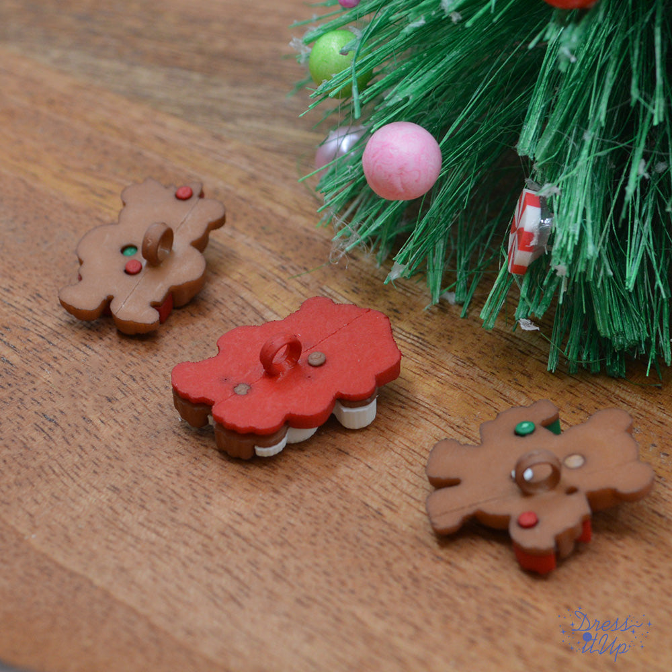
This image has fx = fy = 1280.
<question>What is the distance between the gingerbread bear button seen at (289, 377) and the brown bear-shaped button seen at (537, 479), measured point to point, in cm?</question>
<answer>Approximately 2.9 cm</answer>
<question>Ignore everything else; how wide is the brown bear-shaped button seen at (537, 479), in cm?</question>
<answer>Approximately 2.2 cm</answer>
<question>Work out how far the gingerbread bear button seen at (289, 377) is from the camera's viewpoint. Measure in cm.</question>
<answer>Approximately 13.5 cm</answer>
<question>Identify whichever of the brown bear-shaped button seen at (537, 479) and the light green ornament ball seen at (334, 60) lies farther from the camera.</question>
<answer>The light green ornament ball</answer>
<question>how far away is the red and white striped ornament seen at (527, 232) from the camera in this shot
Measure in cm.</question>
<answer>Approximately 13.2 cm</answer>
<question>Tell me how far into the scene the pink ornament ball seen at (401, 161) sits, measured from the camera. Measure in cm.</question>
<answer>Approximately 13.5 cm</answer>
